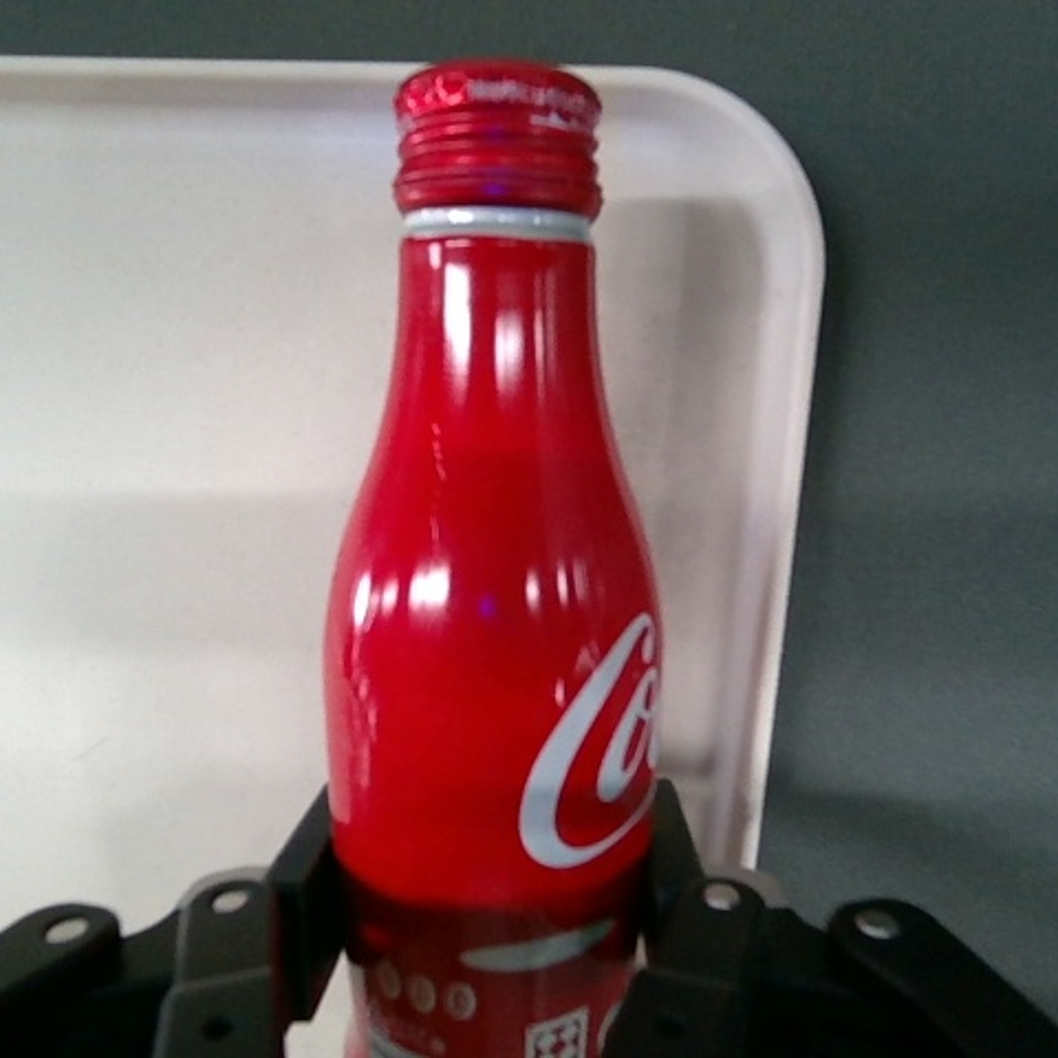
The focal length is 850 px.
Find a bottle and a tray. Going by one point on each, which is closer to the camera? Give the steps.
Bottle: at (494, 649), depth ≈ 10.4 cm
Tray: at (113, 270), depth ≈ 18.3 cm
Depths: 10.4 < 18.3
Closer: bottle
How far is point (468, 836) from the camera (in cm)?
10.9
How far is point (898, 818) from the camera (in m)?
0.17
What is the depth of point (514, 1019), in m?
0.12
